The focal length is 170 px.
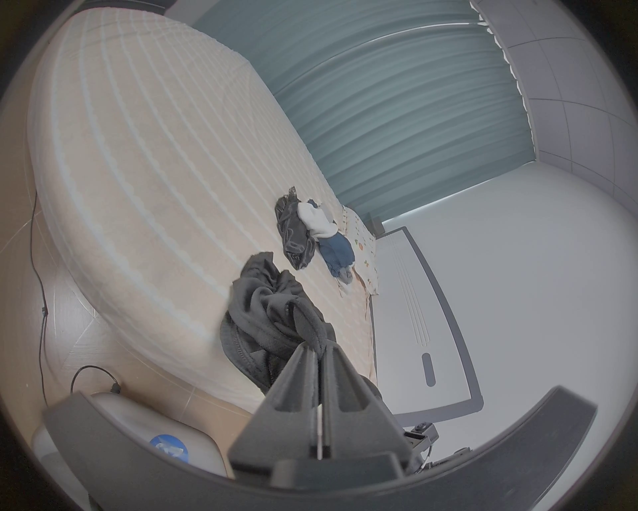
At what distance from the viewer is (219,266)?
0.954ft

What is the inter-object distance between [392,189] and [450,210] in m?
0.618

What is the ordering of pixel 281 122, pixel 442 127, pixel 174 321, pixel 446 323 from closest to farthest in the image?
pixel 174 321
pixel 446 323
pixel 281 122
pixel 442 127

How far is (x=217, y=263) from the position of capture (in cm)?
28.9

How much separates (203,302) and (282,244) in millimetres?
291

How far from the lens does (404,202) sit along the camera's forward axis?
5.606ft

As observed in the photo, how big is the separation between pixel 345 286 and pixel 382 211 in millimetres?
1393

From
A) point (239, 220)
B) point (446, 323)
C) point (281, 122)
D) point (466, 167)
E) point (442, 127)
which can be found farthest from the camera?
point (466, 167)

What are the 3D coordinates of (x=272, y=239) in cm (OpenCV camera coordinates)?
(-12.5, -4.3, 46.2)

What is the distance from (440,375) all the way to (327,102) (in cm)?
206.6

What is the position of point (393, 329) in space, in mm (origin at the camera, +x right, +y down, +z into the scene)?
(403, 395, 829)

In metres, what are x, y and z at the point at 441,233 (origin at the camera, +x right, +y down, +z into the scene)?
(0.987, -0.174, 1.195)

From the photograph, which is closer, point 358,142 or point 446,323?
point 446,323

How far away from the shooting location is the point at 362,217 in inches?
75.27

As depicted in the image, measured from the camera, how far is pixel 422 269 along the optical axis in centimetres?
102.8

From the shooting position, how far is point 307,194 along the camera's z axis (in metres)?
0.838

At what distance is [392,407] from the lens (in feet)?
1.761

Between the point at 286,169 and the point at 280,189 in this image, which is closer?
the point at 280,189

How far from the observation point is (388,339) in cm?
80.1

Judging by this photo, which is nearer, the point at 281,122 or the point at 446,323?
the point at 446,323

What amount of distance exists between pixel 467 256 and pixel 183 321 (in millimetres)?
1358

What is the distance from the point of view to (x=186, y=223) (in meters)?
0.254

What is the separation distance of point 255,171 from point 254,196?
11.2 cm
